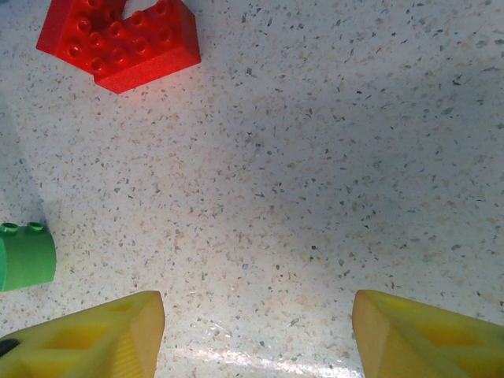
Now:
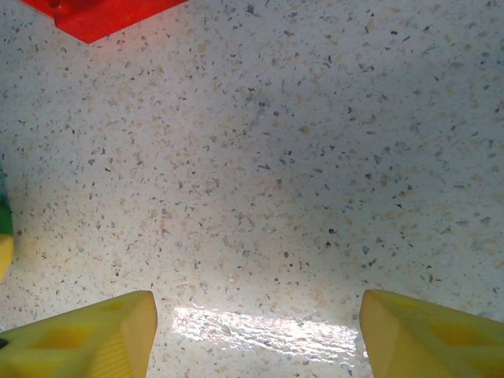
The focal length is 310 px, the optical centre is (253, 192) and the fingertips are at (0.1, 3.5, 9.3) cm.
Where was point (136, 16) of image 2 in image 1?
[158, 74]
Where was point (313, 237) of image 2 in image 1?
[299, 252]
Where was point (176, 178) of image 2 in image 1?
[187, 204]
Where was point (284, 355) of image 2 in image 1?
[276, 352]
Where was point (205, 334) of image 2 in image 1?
[210, 336]
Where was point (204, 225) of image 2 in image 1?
[210, 243]
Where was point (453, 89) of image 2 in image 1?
[404, 136]
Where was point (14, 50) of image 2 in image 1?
[56, 98]
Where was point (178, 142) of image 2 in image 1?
[190, 175]
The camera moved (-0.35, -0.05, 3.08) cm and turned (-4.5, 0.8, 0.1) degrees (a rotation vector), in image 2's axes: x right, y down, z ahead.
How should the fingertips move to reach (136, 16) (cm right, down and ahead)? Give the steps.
In image 1: (158, 74)
Lens distortion: small
Without the rotation = (158, 74) rotated by (4.5, -0.8, -0.1) degrees = (150, 45)
Parallax in y = 45 − 16 = 29 px
Pixels from centre = 45 − 192 = -147 px
Depth = (focal length × move down − pixels from centre × move ahead) ÷ parallax = (310 × (-0.05) − (-147) × 3.08) ÷ 29 = (-15.5 − (-452.76)) ÷ 29 = 437.26 ÷ 29 = 15.1 cm
Right of the camera ≈ -5.8 cm
Down from the camera ≈ -8.7 cm
Offset = (right, down, depth) − fingertips = (-5.8, -8.7, 15.1) − (0.1, 3.5, 9.3) = (-5.9, -12.2, 5.8) cm
Between the fingers? no
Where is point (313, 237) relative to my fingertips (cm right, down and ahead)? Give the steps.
In image 1: (299, 252)
Lens distortion: small
Without the rotation = (299, 252) rotated by (4.5, -0.8, -0.1) degrees = (294, 227)
Parallax in x = 294 − 313 = -19 px
Pixels from centre = 294 − 253 = 41 px
Depth = (focal length × move right − pixels from centre × move ahead) ÷ parallax = (310 × (-0.35) − 41 × 3.08) ÷ (-19) = (-108.5 − 126.28) ÷ (-19) = -234.78 ÷ (-19) = 12.4 cm
Right of the camera = (x − centre x) × depth ÷ focal length = (313 − 253) × 12.4 ÷ 310 = 2.4 cm
Down from the camera = (y − centre y) × depth ÷ focal length = (237 − 192) × 12.4 ÷ 310 = 1.8 cm
Offset = (right, down, depth) − fingertips = (2.4, 1.8, 12.4) − (0.1, 3.5, 9.3) = (2.3, -1.7, 3.1) cm
Between the fingers? no
